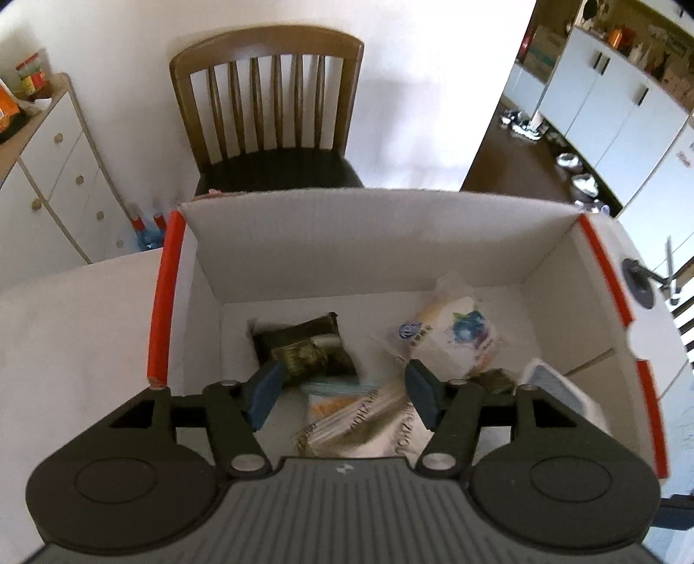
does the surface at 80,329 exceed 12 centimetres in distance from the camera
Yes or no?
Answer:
yes
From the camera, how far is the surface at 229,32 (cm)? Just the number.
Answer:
53.5
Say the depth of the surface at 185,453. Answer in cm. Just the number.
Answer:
5.9
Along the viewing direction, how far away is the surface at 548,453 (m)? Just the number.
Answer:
0.054
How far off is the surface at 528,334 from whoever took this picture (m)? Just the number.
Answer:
0.256
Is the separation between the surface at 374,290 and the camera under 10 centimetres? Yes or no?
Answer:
no
